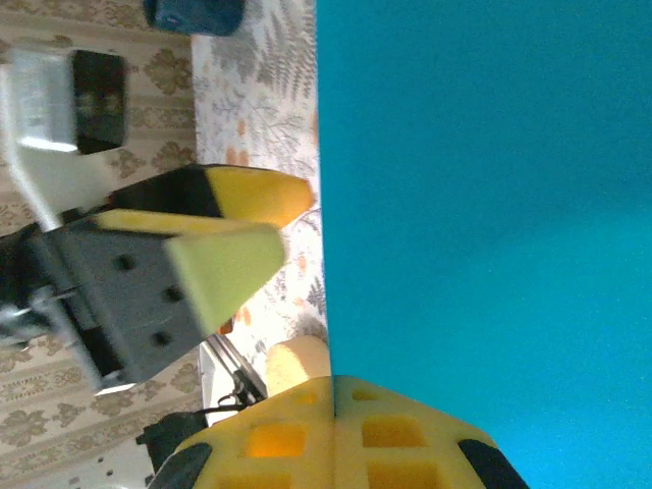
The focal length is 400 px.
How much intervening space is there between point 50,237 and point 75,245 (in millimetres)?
12

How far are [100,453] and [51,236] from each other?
2.570ft

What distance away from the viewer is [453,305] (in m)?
0.140

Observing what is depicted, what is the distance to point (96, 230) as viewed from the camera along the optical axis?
4.85 inches

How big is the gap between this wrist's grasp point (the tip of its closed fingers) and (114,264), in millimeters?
81

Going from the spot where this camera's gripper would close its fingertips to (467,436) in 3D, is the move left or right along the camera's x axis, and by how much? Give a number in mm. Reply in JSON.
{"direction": "right", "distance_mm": 21}

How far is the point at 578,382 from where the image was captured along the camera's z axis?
147 millimetres

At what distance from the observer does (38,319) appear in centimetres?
18.5

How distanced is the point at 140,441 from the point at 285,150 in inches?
13.46

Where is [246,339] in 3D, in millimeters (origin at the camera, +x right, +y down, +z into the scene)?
(-114, 131, 545)

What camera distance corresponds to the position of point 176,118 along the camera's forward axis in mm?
646

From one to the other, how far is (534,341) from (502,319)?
15 mm

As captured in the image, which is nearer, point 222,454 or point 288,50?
point 222,454

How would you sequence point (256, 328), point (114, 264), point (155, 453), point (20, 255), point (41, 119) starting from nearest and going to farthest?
1. point (114, 264)
2. point (41, 119)
3. point (20, 255)
4. point (155, 453)
5. point (256, 328)

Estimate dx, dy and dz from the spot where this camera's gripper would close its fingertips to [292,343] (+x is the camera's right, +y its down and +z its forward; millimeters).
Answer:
(-34, 56, 272)

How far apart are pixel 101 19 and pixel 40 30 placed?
3.06 inches

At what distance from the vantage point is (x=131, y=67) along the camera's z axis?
595mm

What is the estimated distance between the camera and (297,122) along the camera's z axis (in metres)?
0.357

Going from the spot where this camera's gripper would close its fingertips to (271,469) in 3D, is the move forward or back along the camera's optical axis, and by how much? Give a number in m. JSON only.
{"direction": "back", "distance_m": 0.036}

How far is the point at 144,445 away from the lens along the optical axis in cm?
41.8

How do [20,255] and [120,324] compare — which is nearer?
[120,324]

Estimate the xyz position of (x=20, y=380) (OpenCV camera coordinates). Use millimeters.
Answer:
(-488, 216, 622)

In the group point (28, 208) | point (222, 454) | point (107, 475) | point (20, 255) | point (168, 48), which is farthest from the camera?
point (168, 48)

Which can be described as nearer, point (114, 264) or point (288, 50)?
point (114, 264)

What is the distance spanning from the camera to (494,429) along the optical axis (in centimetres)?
14.9

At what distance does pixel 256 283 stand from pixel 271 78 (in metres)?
0.305

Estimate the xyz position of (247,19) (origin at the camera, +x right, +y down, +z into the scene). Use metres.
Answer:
(-0.086, -0.235, 0.414)
